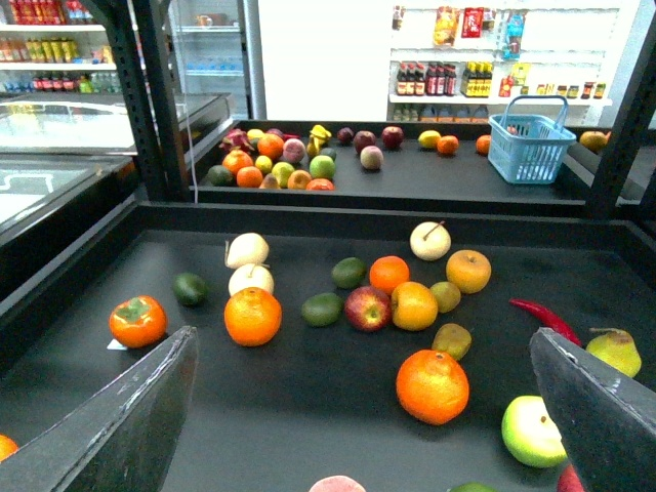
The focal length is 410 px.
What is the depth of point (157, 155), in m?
1.02
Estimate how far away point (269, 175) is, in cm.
125.2
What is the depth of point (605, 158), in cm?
90.8
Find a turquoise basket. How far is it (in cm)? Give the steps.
Pixel: (527, 156)
Edges: (491, 139), (575, 139)
Size in pixels = 575 - 491 = 84 px
Actual size: about 26.2 cm
Depth = focal length * actual size / size in pixels = 410 * 26.2 / 84 = 127.9 cm
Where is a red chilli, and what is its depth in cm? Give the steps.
Pixel: (545, 315)
Edges: (517, 298), (577, 337)
Size in pixels = sqrt((577 - 517)^2 + (337 - 298)^2) = 72 px
Actual size: about 12.7 cm
Depth = focal length * actual size / size in pixels = 410 * 12.7 / 72 = 72.3 cm
